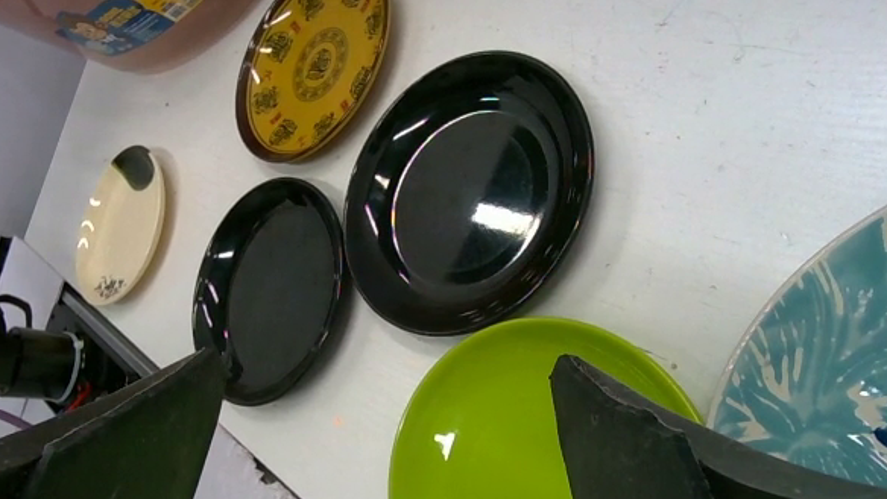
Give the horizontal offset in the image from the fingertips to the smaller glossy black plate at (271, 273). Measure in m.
Left by 0.090 meters
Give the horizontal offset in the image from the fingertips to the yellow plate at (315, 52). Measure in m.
Left by 0.065 meters
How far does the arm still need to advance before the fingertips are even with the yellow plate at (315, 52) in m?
0.323 meters
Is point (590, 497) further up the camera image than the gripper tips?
No
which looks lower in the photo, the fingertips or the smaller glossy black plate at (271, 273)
The fingertips
